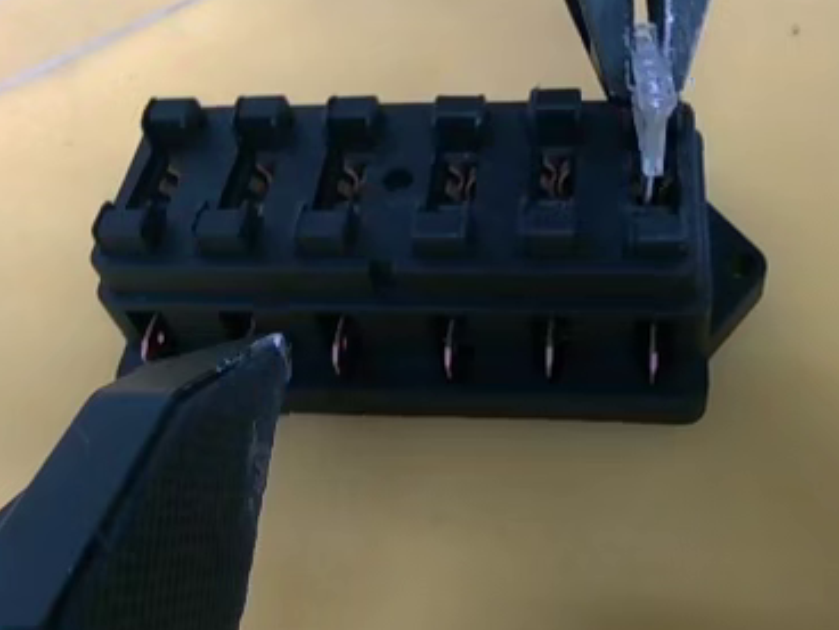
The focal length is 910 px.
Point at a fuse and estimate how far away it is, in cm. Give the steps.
Location: (653, 117)
Opposite edges: (648, 25), (661, 175)
Size in pixels = sqrt((661 - 648)^2 + (175 - 25)^2) = 151 px
True size: about 2.0 cm
Depth = focal length * true size / size in pixels = 910 * 2.0 / 151 = 12.1 cm
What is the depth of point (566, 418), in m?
0.139
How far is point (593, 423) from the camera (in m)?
0.139
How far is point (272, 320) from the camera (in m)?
0.133
